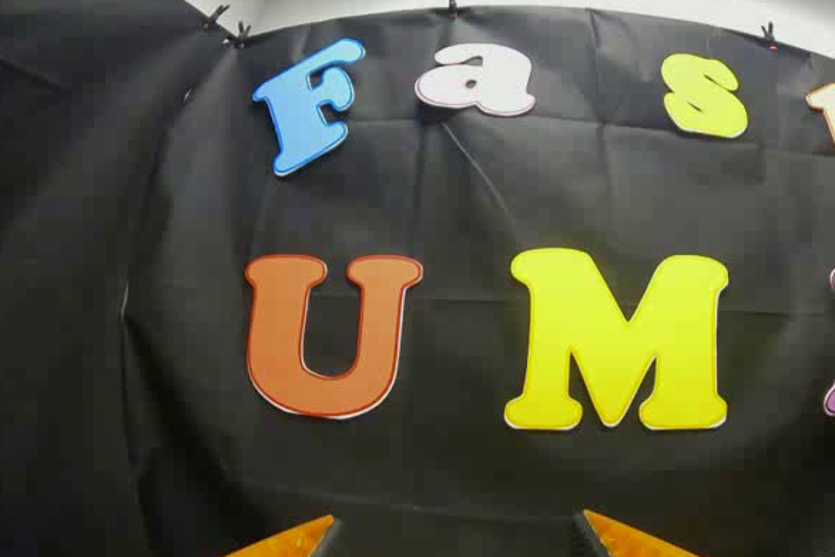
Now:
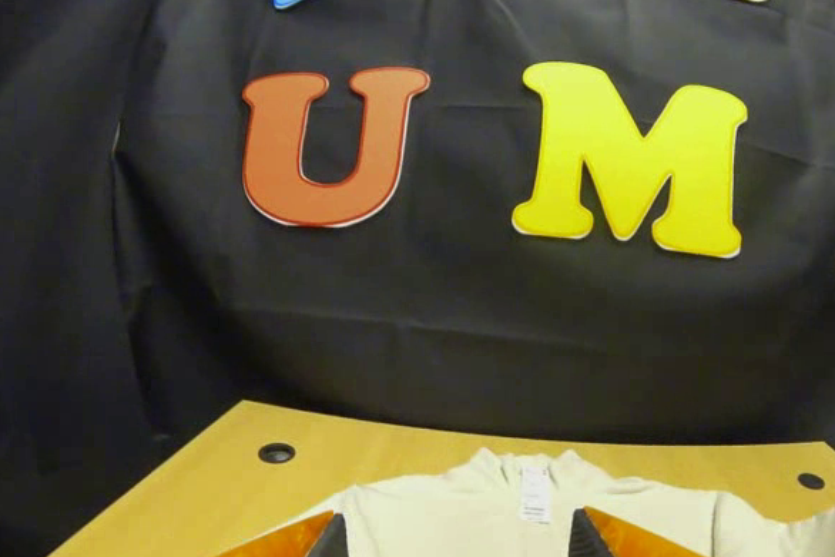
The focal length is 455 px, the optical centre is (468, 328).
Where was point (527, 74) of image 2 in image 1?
[515, 265]
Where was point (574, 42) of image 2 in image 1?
[559, 219]
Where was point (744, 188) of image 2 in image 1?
[728, 356]
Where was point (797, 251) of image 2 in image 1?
[783, 403]
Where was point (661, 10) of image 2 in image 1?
[642, 168]
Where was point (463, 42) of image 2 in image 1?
[453, 223]
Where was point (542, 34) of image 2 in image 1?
[527, 214]
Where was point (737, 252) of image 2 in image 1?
[723, 421]
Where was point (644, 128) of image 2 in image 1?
[628, 312]
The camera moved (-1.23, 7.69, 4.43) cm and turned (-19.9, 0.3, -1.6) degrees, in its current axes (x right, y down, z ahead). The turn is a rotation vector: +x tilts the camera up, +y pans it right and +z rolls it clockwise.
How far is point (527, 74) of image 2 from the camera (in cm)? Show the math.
Match in image 1: (515, 265)
Lens distortion: too large to triangulate
Depth ≈ 55.0 cm
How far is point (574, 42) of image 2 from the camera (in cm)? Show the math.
Match in image 1: (559, 219)
Lens distortion: too large to triangulate
Depth ≈ 53.2 cm
